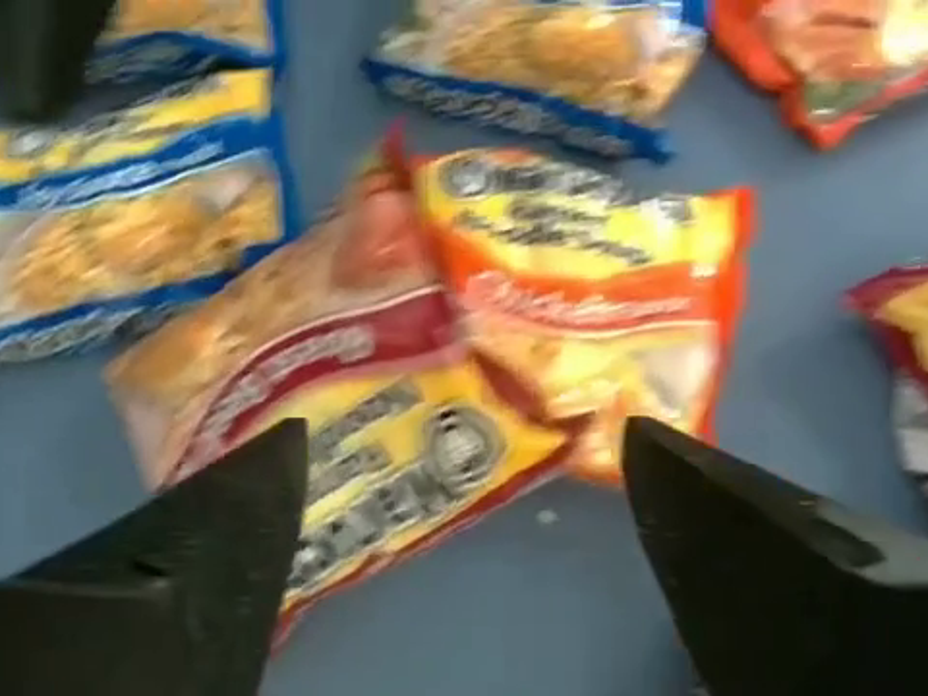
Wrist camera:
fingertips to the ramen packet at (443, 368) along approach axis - 5.4 cm
